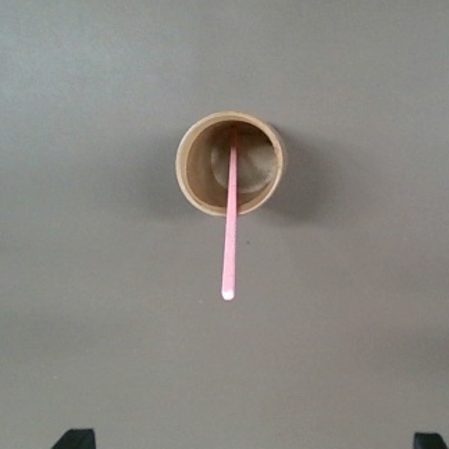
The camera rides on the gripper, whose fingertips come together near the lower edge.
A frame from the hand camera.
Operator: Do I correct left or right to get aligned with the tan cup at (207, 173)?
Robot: left
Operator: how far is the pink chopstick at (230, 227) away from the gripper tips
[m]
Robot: 0.240
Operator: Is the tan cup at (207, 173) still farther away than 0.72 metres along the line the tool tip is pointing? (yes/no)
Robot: No.
